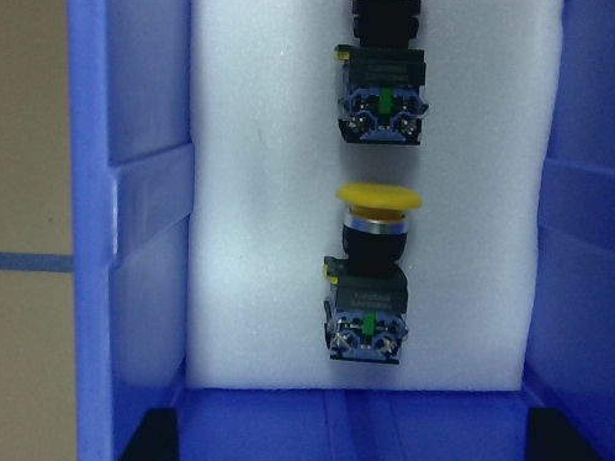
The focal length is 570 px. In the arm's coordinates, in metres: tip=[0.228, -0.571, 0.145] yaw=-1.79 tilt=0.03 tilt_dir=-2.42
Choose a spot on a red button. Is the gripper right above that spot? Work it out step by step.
Red button: pixel (383, 52)
Going straight down, the gripper lands at: (336, 315)
Offset right in the picture ~ 0.021 m
Offset up in the picture ~ 0.112 m
Picture right, in the arm's axes = (cos(yaw), sin(yaw)) = (cos(-1.79), sin(-1.79)) = (-0.217, -0.976)
Picture up, in the arm's axes = (-sin(yaw), cos(yaw)) = (0.976, -0.217)
Move = offset right * picture right + offset up * picture up = 0.021 * (-0.217, -0.976) + 0.112 * (0.976, -0.217) = (0.105, -0.045) m
Target = tip + move = (0.228, -0.571) + (0.105, -0.045) = (0.333, -0.616) m
Length of the move = sqrt(0.105**2 + (-0.045)**2) = 0.114 m
Lined up (within 0.02 m)? 0.114 >= 0.02, so no
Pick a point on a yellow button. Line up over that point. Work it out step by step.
Yellow button: pixel (374, 274)
Going straight down, the gripper lands at: (336, 315)
Offset right in the picture ~ 0.017 m
Offset up in the picture ~ 0.017 m
Picture right, in the arm's axes = (cos(yaw), sin(yaw)) = (cos(-1.79), sin(-1.79)) = (-0.217, -0.976)
Picture up, in the arm's axes = (-sin(yaw), cos(yaw)) = (0.976, -0.217)
Move = offset right * picture right + offset up * picture up = 0.017 * (-0.217, -0.976) + 0.017 * (0.976, -0.217) = (0.013, -0.020) m
Target = tip + move = (0.228, -0.571) + (0.013, -0.020) = (0.241, -0.591) m
Length of the move = sqrt(0.013**2 + (-0.020)**2) = 0.024 m
Already lined up (within 0.02 m)? 0.024 >= 0.02, so no
